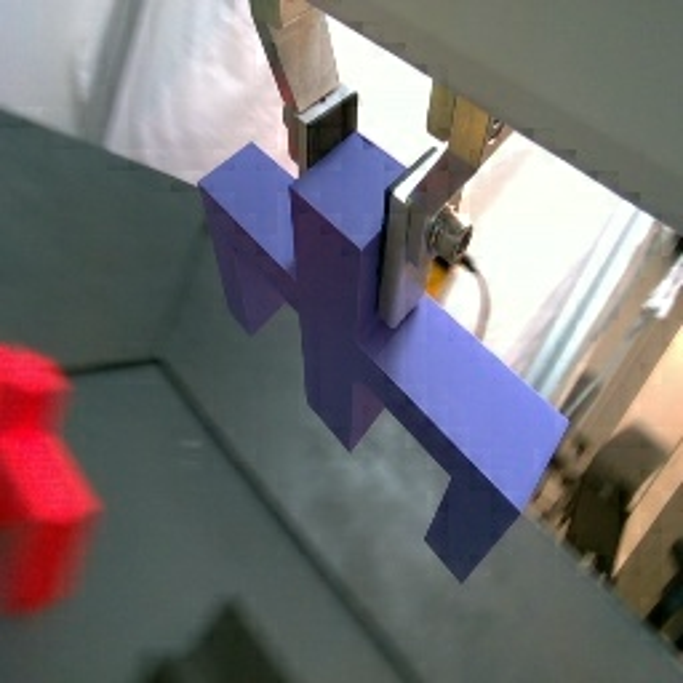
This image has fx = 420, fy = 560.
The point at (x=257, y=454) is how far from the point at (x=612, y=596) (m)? Roughly 0.424 metres.
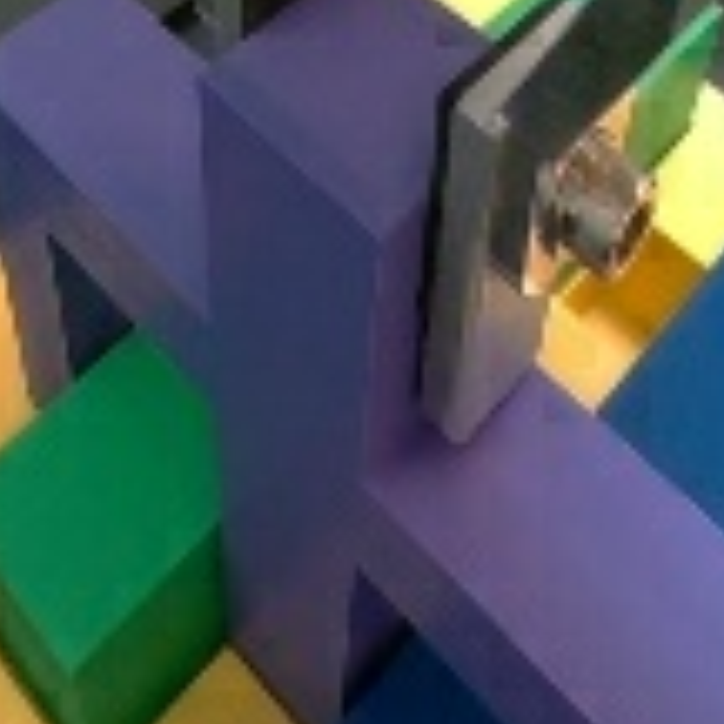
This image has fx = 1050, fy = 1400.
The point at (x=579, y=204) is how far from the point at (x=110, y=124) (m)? Roughly 0.092 metres.
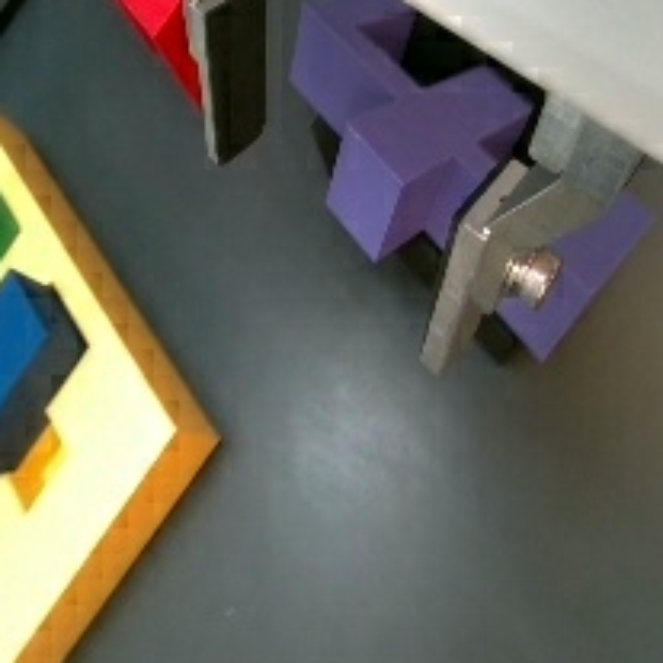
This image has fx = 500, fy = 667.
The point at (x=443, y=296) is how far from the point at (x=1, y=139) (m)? Roughly 0.294 metres.
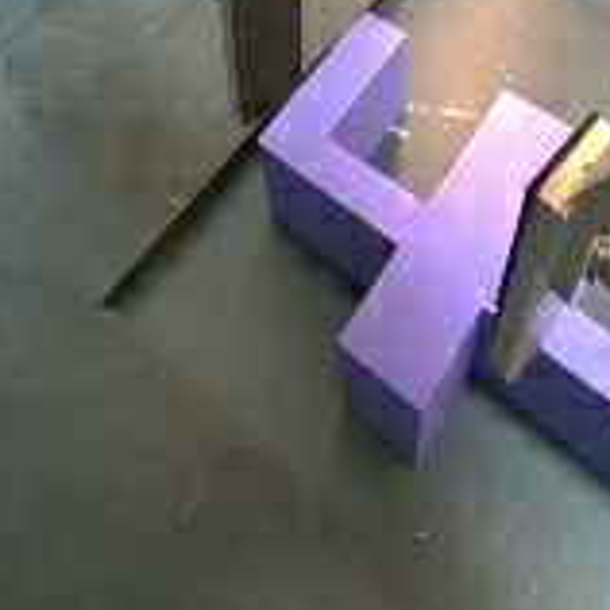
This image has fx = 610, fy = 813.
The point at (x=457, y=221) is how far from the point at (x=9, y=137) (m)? Roughly 0.153 metres.
